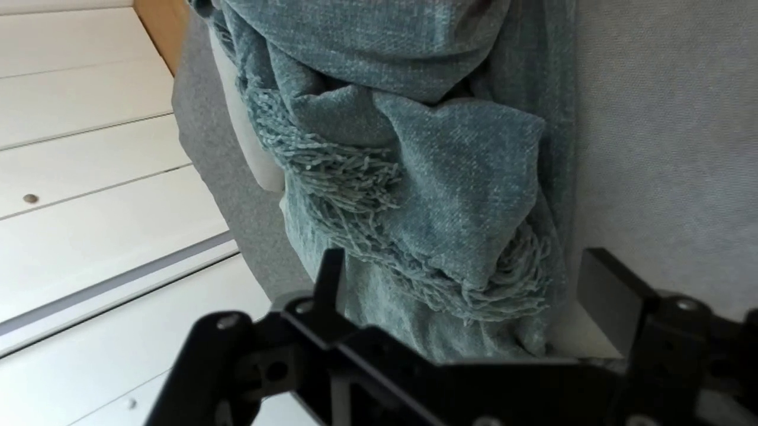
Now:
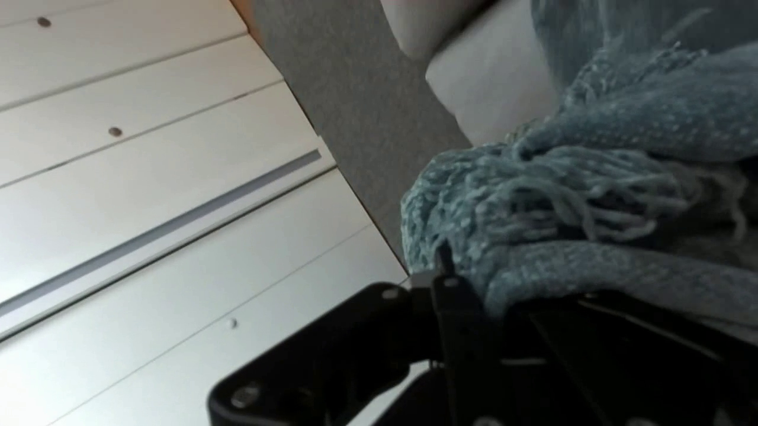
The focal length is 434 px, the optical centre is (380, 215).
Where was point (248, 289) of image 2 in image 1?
[153, 368]
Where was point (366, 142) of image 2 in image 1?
[262, 240]
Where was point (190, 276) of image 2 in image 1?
[90, 353]
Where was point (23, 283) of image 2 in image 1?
out of view
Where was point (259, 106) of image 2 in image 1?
[190, 179]
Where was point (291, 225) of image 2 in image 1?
[209, 300]
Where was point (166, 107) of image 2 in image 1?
[90, 177]
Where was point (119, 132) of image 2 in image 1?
[35, 200]
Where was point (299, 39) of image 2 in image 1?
[207, 141]
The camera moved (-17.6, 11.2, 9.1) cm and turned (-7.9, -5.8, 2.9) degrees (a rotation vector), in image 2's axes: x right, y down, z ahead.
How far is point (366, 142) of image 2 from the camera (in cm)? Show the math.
In image 1: (262, 240)
Lens distortion: small
Without the rotation = (262, 240) rotated by (7.9, 5.8, -2.9) degrees = (308, 185)
Parallax in x = 308 - 366 = -58 px
Pixels from centre = 308 - 380 = -72 px
Depth = (focal length · move right - pixels from centre · move ahead) / parallax = (434 · (-17.6) - (-72) · 9.1) / (-58) = (-7638.4 - (-655.2)) / (-58) = -6983.2 / (-58) = 120.4 cm
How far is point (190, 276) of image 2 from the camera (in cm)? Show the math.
In image 1: (90, 353)
Lens distortion: small
Without the rotation = (90, 353) rotated by (7.9, 5.8, -2.9) degrees = (163, 296)
Parallax in x = 163 - 190 = -27 px
Pixels from centre = 163 - 380 = -217 px
Depth = (focal length · move right - pixels from centre · move ahead) / parallax = (434 · (-17.6) - (-217) · 9.1) / (-27) = (-7638.4 - (-1974.7)) / (-27) = -5663.7 / (-27) = 209.8 cm
